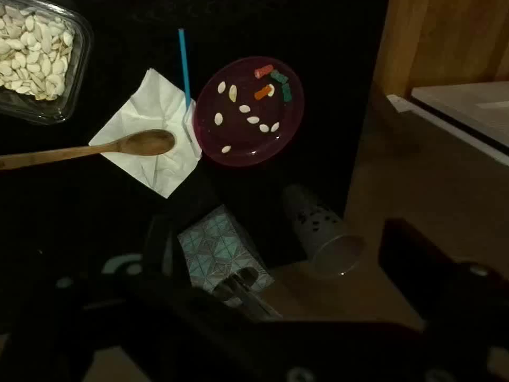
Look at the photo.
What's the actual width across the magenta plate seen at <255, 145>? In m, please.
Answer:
I'd put it at 0.187 metres.
